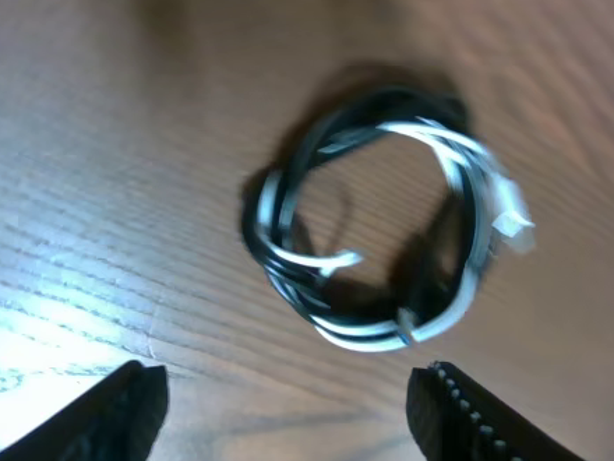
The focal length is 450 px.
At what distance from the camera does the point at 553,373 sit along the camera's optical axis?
0.326 metres

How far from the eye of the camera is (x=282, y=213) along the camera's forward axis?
186 mm

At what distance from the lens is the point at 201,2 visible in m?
0.163

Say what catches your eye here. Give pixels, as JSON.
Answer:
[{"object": "black cord", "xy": [370, 112]}, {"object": "white cord", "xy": [440, 141]}]

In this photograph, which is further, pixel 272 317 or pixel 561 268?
pixel 561 268

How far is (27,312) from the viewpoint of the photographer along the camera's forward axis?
17.6 centimetres

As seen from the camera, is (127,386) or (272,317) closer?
(127,386)

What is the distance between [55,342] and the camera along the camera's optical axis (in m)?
0.184

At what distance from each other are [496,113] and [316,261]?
0.396 feet

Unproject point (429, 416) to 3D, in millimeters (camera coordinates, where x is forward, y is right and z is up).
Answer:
(98, 26, -40)

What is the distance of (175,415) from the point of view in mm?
218

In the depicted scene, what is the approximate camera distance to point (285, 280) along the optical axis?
0.197 m

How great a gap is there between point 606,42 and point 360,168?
0.154 m

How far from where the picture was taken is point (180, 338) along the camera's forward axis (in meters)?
0.205

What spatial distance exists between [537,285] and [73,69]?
0.910 ft

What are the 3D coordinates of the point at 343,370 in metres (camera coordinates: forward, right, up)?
(0.250, 0.020, -0.077)

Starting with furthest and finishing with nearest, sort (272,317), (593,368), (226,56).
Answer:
(593,368), (272,317), (226,56)

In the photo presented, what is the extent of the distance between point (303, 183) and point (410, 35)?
0.080 metres
